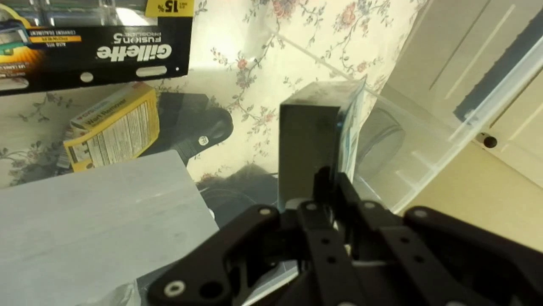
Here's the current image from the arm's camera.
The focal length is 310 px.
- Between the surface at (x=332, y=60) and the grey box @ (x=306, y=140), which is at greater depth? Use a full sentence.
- Measured from the camera, the farther of the surface at (x=332, y=60) and the grey box @ (x=306, y=140) is the surface at (x=332, y=60).
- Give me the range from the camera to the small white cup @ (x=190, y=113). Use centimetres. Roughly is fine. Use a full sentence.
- I can't answer that: there isn't a small white cup in the photo.
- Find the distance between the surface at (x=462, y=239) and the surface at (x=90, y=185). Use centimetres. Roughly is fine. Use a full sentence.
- Between the surface at (x=462, y=239) and the surface at (x=90, y=185), the distance is 25 centimetres.
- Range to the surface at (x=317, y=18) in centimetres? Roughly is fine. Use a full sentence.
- Looking through the camera, the surface at (x=317, y=18) is about 42 centimetres away.
